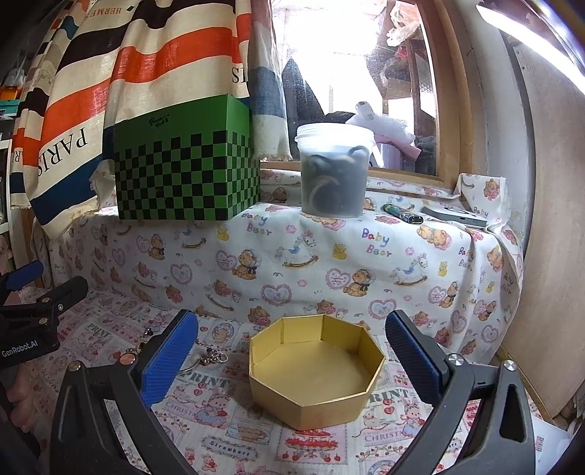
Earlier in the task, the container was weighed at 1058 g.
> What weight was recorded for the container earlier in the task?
The recorded weight was 1058 g.
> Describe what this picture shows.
Black-and-blue gripper fingers reach toward a cloth-covered surface holding a tan angular container and some small beaded items, with a checkered box and a lidded tub on a raised part behind.
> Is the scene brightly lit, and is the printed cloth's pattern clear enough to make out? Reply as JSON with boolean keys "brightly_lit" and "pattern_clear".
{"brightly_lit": true, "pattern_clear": true}
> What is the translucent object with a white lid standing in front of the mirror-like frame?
It is a translucent plastic tub with a white lid.
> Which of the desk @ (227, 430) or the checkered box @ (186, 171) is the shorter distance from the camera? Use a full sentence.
When the desk @ (227, 430) and the checkered box @ (186, 171) are compared by distance to the camera, the closer is the desk.
